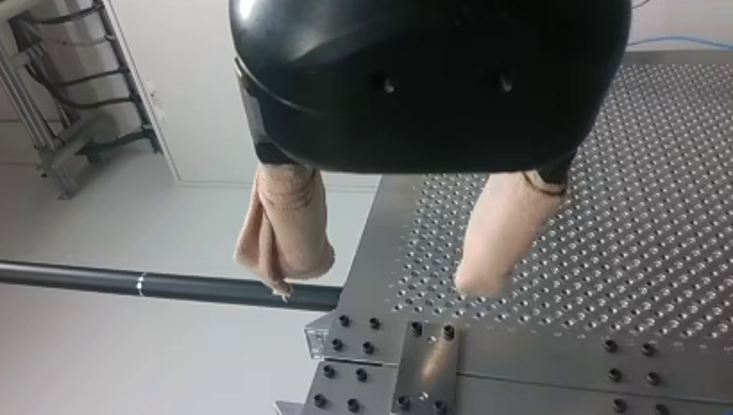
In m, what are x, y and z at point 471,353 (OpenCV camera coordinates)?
(0.094, 0.132, 0.486)

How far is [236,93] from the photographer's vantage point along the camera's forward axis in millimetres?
1749

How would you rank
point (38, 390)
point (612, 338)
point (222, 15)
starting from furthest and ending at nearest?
point (222, 15) → point (38, 390) → point (612, 338)

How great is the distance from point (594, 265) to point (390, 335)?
0.226 m

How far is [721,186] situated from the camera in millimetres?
644

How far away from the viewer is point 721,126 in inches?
29.53

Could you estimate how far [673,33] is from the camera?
139.1 centimetres

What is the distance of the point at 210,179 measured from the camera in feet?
6.606

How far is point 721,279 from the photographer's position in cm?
52.8

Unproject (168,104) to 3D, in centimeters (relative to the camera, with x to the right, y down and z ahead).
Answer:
(-65.8, -34.2, 183.1)

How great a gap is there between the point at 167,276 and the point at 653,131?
0.673 m

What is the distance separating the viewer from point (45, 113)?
2054 millimetres

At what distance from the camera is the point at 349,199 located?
1.851 metres

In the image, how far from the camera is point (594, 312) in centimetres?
51.2

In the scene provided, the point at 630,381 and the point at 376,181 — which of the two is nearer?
the point at 630,381

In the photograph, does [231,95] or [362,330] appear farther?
[231,95]

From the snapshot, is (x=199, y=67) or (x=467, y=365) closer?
(x=467, y=365)

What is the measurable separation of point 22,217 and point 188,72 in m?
0.884

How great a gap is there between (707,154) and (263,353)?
44.19 inches

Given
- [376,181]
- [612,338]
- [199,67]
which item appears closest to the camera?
[612,338]

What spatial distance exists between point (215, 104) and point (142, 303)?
2.191 ft

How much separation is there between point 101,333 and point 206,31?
929 mm

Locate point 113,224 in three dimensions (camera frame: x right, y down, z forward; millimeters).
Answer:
(-882, 60, 1905)
